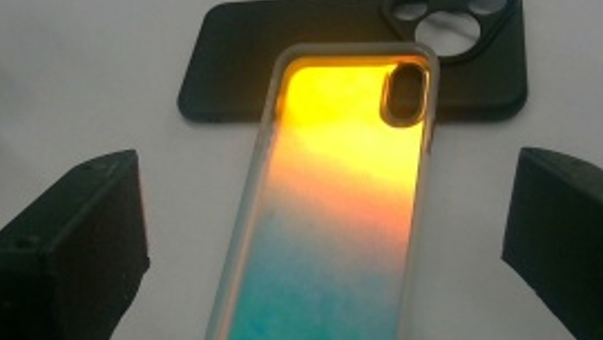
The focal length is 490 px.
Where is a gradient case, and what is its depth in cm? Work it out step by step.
Position in the image: (333, 222)
Edges: (241, 205), (414, 229)
Span in the image = sqrt((414 - 241)**2 + (229 - 205)**2) = 175 px
Actual span ~ 7.6 cm
Distance from the camera = focal length * actual span / span in the image = 490 * 7.6 / 175 = 21.3 cm
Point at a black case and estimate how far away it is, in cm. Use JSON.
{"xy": [291, 27], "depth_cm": 25.1}
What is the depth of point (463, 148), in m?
0.206
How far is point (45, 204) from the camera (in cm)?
7.8
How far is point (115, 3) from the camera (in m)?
0.317
